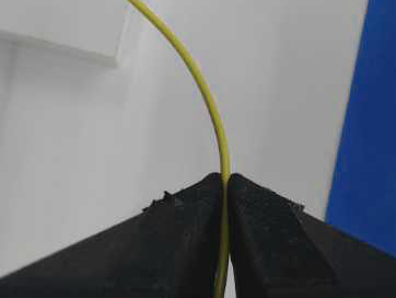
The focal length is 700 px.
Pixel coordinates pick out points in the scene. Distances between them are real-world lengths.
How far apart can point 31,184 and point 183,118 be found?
0.201 feet

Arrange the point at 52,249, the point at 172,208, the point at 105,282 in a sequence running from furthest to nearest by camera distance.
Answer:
the point at 52,249 > the point at 172,208 > the point at 105,282

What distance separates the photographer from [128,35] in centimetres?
25.5

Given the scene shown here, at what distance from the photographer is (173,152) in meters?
0.262

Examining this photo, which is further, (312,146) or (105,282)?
(312,146)

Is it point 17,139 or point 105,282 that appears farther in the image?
point 17,139

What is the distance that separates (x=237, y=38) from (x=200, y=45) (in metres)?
0.015

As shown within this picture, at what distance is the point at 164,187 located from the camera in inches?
10.26

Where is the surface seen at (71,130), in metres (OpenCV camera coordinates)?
(-0.047, -0.007, 0.260)

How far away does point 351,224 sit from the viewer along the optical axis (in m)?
0.271

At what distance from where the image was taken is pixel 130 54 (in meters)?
0.264

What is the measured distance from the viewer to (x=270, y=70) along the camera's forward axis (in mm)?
269

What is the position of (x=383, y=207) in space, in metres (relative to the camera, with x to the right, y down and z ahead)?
(0.073, 0.023, 0.273)

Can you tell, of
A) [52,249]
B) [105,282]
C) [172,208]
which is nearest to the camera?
[105,282]

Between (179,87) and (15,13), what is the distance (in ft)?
0.212

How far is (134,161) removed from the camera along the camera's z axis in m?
0.261

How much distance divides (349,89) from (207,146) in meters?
0.061

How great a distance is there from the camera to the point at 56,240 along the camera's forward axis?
10.06 inches

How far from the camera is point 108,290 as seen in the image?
75 mm

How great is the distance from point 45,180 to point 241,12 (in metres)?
0.098

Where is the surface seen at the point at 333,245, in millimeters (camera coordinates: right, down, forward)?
(19, 14, 97)

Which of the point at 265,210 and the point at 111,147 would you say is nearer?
the point at 265,210

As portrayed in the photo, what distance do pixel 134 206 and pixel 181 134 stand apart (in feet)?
0.105
